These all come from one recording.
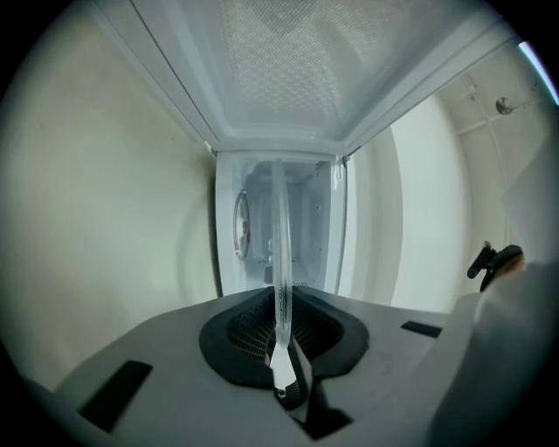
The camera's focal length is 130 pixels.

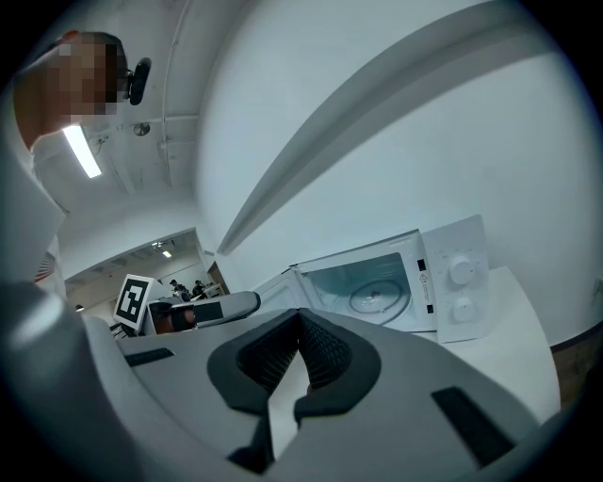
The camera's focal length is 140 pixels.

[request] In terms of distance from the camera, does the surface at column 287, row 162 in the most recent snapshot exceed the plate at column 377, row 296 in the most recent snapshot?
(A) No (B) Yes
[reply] B
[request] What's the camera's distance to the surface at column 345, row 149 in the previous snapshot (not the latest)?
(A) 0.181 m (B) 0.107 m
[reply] A
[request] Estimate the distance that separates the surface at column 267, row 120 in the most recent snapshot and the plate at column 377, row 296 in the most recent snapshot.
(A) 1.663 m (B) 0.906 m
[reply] B
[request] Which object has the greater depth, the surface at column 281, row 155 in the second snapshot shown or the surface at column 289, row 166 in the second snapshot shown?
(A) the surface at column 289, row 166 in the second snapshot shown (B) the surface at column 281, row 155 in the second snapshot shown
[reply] A
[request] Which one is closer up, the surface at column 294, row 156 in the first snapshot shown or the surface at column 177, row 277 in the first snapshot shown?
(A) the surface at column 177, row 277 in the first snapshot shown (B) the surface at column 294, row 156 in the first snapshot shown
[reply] A
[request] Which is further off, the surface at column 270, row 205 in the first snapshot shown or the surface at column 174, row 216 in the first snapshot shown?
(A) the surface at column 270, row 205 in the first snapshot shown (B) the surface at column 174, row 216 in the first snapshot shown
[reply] A
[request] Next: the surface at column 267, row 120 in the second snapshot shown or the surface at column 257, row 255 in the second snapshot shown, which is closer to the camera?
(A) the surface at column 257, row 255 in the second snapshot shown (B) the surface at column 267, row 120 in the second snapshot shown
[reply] B
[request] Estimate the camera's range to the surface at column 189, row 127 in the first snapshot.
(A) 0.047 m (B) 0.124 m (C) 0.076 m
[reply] B
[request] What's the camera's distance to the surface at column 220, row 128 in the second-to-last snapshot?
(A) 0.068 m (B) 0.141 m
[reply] B
